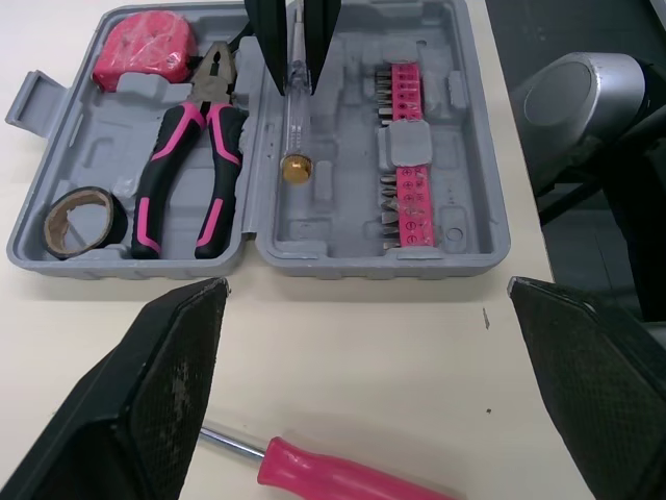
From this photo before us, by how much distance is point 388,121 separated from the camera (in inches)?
9.13

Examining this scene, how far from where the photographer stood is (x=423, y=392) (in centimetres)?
18.3

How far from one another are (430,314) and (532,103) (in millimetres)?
260

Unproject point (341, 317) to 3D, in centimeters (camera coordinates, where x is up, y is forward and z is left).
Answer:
(-3.1, 19.7, -0.3)

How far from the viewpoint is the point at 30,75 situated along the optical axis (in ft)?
0.769

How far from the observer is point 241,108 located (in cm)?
24.9

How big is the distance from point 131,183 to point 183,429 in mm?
185

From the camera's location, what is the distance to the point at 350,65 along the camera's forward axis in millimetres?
255

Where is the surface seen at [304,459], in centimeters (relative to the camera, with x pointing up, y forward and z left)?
(-8.1, 16.0, 1.2)

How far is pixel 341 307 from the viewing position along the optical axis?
199 mm

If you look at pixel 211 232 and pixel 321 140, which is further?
pixel 321 140

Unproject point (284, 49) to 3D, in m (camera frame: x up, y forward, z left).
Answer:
(0.095, 0.191, 0.023)

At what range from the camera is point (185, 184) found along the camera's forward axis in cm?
22.3

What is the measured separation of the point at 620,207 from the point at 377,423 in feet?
0.899

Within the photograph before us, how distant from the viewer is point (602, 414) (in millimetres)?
68

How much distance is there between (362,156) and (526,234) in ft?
0.314

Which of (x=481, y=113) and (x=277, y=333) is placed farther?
(x=481, y=113)

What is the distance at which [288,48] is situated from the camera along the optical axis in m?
0.217

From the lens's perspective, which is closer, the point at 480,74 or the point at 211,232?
the point at 211,232

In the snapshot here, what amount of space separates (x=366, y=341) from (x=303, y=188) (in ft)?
0.282

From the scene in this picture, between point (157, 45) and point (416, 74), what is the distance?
0.166 m
